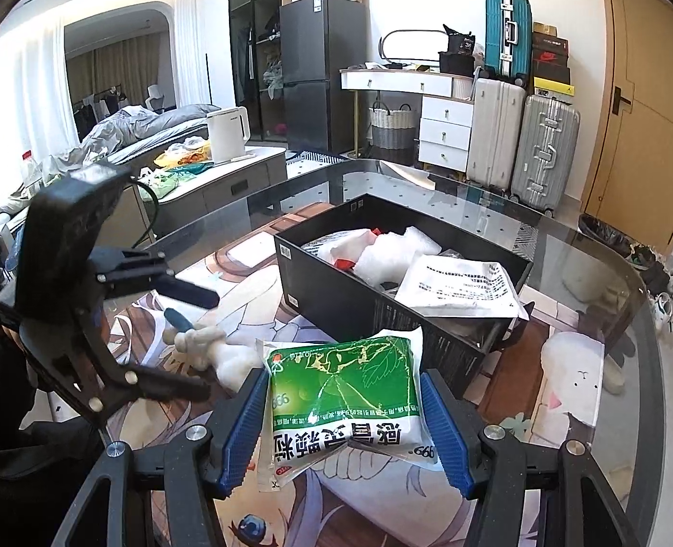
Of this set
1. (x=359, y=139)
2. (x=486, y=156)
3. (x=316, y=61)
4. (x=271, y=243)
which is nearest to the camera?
(x=271, y=243)

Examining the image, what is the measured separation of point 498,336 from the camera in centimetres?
15.1

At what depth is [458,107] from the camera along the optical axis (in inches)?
60.22

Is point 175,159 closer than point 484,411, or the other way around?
point 484,411

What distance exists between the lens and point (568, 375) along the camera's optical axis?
0.631 feet

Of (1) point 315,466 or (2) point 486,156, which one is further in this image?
(2) point 486,156

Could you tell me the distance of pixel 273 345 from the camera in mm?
132

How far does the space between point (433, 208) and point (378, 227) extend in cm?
25.0

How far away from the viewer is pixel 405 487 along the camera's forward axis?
0.464ft

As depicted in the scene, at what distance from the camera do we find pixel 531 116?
1236mm

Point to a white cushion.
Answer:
[388, 258]

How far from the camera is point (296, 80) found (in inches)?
81.82

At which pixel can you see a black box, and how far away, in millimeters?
[345,302], 202 millimeters

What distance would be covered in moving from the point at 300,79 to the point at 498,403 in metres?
2.574

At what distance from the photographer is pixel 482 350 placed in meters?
0.136

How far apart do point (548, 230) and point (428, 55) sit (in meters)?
2.050

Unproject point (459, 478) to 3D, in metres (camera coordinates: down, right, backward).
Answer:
(0.055, 0.034, -0.061)

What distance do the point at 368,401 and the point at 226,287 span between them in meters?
0.234

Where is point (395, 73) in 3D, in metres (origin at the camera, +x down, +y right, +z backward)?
(-1.357, 0.379, -1.624)
